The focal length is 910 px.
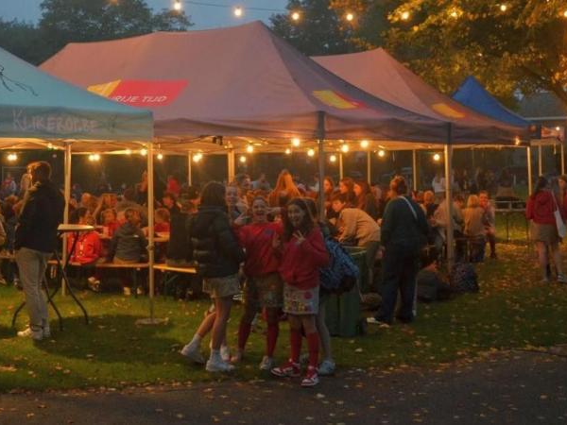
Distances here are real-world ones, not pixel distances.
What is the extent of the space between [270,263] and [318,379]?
42.2 inches

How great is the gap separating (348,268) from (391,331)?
2.31 meters

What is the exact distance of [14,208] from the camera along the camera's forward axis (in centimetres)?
1409

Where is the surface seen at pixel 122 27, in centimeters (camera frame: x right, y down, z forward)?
(-1097, -1258, 6152)

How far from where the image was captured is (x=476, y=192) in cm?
2964

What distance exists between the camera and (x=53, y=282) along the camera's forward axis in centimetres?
1389

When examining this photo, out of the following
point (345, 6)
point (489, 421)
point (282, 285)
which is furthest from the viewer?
point (345, 6)

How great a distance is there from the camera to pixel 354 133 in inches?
472

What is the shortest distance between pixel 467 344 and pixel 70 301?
5.44 metres

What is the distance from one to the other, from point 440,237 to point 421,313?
378 centimetres

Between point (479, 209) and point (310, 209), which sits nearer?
point (310, 209)

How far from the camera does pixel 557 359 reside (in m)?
8.75

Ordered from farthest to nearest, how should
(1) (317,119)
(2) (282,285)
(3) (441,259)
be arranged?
(3) (441,259), (1) (317,119), (2) (282,285)

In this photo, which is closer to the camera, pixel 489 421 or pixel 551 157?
pixel 489 421

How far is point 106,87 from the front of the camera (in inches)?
543

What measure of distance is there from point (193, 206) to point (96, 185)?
84.9 feet

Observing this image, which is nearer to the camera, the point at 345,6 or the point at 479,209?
the point at 479,209

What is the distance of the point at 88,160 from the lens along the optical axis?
39.9 m

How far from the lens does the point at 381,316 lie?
10453 millimetres

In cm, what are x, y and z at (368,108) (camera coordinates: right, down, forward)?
(119, -147, 1282)

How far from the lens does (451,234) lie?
1441 cm

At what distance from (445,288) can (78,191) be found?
23.7 metres

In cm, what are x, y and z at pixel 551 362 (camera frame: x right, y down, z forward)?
(253, 142, 861)
